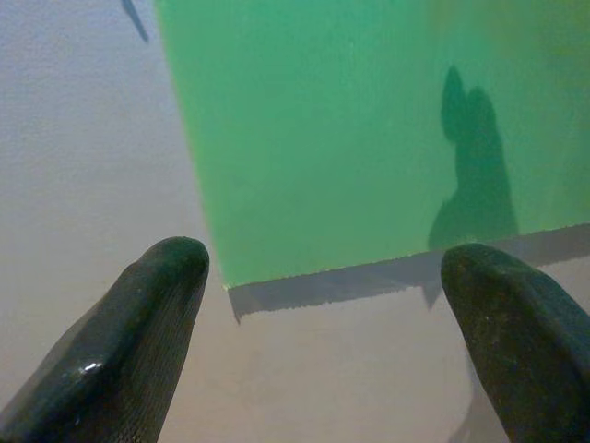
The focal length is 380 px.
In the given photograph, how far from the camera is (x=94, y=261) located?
29.4 cm

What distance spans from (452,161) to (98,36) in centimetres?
26.5

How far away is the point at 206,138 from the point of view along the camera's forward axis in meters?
0.26

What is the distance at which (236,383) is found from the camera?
16.74 inches

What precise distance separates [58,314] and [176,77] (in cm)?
22.5

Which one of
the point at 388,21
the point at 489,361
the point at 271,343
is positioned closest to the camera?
the point at 489,361

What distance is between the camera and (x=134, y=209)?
0.28 metres

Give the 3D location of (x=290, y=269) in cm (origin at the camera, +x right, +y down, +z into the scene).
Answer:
(-0.7, 4.3, 33.3)

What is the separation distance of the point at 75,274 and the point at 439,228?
0.31m

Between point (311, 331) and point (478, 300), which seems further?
point (311, 331)

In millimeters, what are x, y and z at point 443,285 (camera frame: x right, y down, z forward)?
(39, 18, 101)

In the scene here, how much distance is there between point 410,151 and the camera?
294 mm

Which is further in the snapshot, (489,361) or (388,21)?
(388,21)

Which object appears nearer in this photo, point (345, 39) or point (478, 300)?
point (478, 300)

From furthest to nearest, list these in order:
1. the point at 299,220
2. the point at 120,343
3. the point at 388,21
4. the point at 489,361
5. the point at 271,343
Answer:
the point at 271,343 → the point at 299,220 → the point at 388,21 → the point at 489,361 → the point at 120,343

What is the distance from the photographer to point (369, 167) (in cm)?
29.4

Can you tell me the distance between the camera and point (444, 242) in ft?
1.18

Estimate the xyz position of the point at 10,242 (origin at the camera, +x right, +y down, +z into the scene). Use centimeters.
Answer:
(-20.8, 1.6, 26.9)

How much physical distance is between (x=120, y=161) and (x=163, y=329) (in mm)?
217

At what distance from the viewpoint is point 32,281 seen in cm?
29.0

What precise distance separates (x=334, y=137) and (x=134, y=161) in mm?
142

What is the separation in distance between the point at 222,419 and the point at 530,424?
1.503 ft

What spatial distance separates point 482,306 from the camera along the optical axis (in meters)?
0.08
